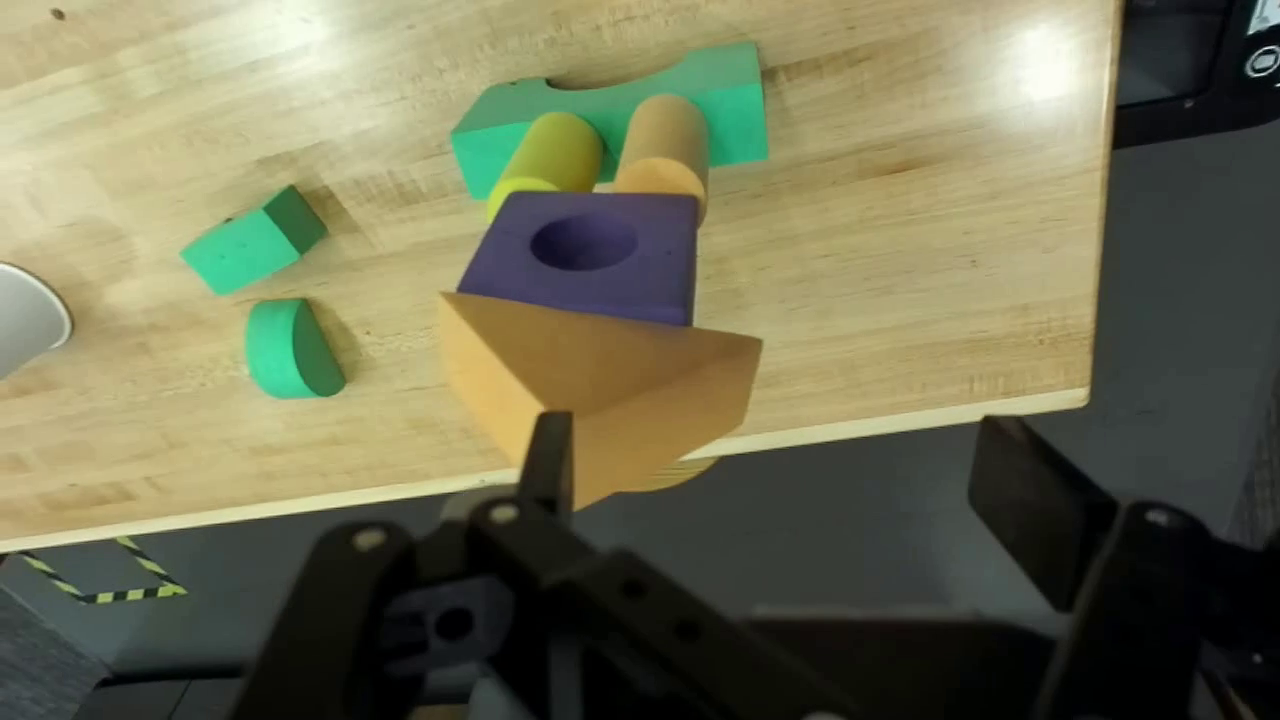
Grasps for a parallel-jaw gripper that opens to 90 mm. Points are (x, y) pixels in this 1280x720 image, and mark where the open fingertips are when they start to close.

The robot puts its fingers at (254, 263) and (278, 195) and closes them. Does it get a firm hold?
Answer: No

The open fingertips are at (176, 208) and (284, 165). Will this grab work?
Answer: No

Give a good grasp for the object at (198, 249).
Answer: [[228, 193], [293, 269]]

